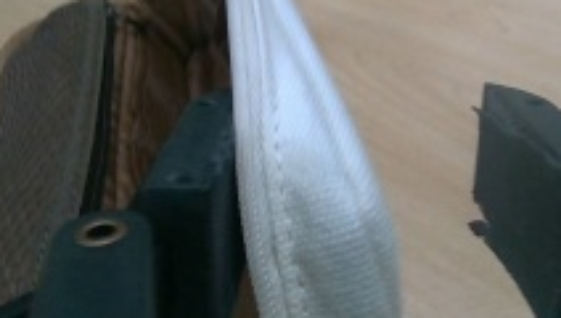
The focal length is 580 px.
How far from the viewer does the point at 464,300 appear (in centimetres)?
18.0

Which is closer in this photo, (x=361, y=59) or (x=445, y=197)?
(x=445, y=197)

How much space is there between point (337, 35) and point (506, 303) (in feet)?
0.519

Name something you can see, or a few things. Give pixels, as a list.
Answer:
- case (41,139)

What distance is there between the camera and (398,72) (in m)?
0.259

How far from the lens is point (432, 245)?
195 millimetres

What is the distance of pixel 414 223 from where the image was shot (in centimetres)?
20.2

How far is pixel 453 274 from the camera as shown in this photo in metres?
0.187

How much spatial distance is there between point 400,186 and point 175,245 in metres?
0.152

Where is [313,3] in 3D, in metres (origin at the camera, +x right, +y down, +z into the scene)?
(0.018, -0.086, 0.312)

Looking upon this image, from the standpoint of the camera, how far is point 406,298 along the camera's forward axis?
0.185 metres

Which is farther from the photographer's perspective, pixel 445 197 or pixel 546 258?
pixel 445 197

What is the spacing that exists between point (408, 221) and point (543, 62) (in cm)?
10.6

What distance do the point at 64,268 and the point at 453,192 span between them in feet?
0.549

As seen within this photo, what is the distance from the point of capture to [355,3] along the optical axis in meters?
0.304

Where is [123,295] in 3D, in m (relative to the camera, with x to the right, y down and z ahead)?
(-0.016, 0.013, 0.060)

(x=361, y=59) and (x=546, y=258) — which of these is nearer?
(x=546, y=258)

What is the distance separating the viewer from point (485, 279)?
183 mm
